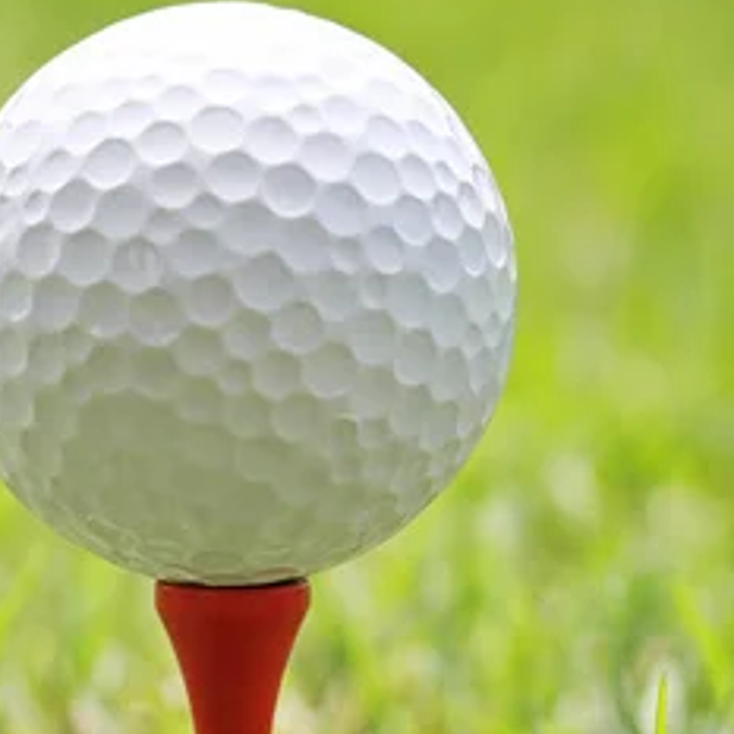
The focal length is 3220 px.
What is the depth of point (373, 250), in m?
0.233
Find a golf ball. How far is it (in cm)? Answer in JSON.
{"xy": [228, 294], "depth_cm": 23.1}
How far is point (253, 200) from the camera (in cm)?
23.1
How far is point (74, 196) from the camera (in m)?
0.234
